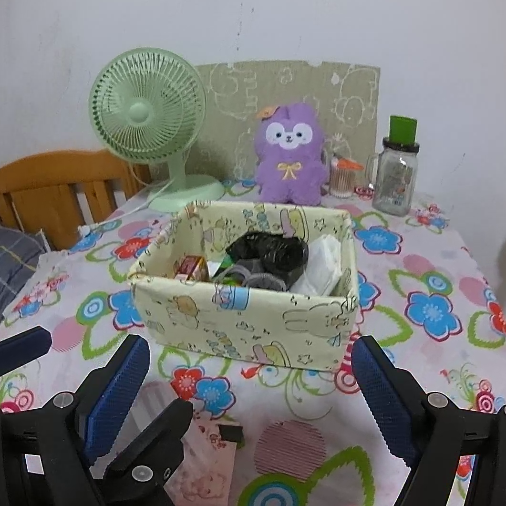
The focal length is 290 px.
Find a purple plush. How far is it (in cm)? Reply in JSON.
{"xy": [293, 173], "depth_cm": 52.2}
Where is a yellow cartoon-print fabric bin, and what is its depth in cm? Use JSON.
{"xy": [261, 326], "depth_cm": 23.3}
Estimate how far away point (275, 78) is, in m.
0.54
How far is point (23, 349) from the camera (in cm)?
12.6
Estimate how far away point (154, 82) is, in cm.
38.8
